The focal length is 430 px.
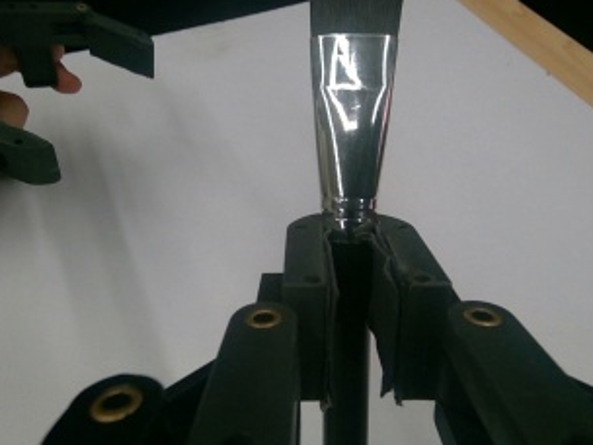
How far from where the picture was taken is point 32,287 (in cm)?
25.9

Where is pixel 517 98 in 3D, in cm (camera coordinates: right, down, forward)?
(19.4, -10.9, 36.4)

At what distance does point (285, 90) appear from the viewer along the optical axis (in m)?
0.365

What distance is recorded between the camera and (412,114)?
1.152ft

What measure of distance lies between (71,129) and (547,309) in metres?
0.361

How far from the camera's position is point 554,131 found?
0.341m

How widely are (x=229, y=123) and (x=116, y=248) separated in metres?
0.132

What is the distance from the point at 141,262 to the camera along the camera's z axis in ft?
0.883

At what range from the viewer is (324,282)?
7.2 cm

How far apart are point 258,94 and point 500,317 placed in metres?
0.326

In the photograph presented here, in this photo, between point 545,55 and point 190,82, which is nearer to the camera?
point 190,82

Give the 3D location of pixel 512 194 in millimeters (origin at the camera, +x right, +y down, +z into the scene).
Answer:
(157, -21, 304)

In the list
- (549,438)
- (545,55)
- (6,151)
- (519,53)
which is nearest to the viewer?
(549,438)

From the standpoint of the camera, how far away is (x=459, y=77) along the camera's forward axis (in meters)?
0.381

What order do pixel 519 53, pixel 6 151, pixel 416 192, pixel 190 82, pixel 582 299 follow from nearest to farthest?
1. pixel 6 151
2. pixel 582 299
3. pixel 416 192
4. pixel 190 82
5. pixel 519 53

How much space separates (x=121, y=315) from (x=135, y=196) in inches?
3.48

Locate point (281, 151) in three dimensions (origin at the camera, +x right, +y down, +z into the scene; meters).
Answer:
(-0.011, -0.054, 0.325)

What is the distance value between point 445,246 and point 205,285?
0.514 ft

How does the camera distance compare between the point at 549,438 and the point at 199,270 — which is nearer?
the point at 549,438

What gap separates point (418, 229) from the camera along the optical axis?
11.26 inches

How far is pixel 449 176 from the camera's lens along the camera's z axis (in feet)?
1.026

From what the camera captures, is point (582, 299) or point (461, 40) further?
point (461, 40)

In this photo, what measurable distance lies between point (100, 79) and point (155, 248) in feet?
0.612
